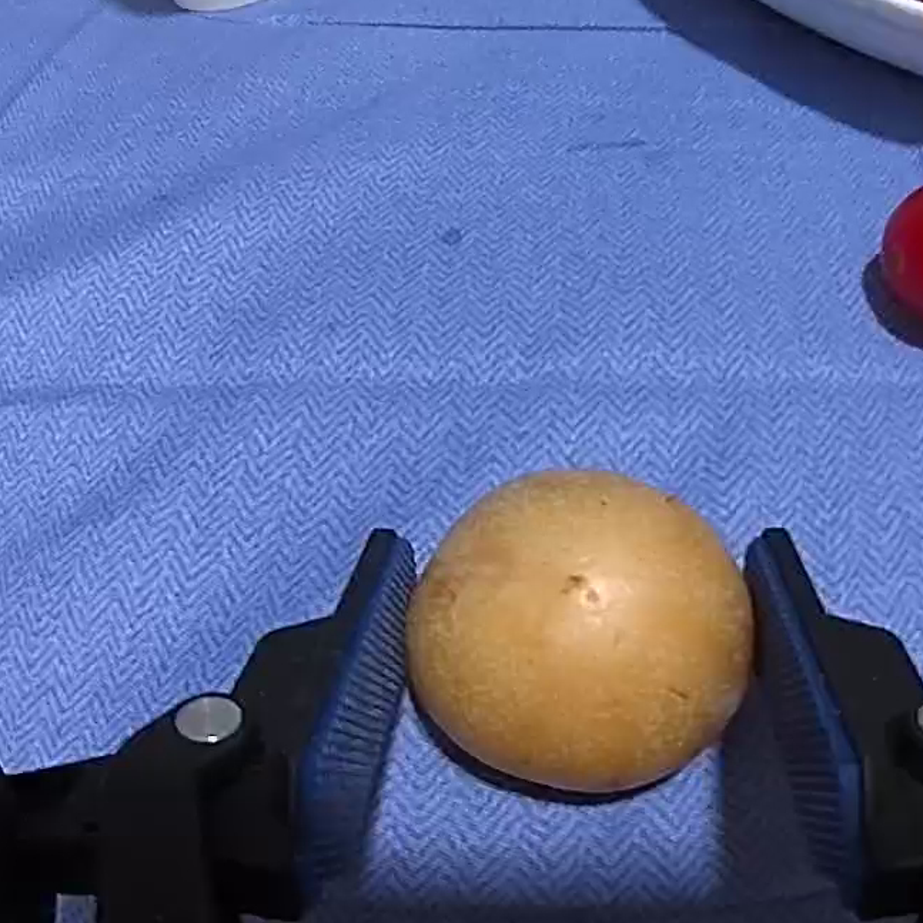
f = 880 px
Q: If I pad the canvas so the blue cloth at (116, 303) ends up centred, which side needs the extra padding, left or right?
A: left
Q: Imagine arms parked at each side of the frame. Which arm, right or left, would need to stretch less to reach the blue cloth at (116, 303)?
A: left
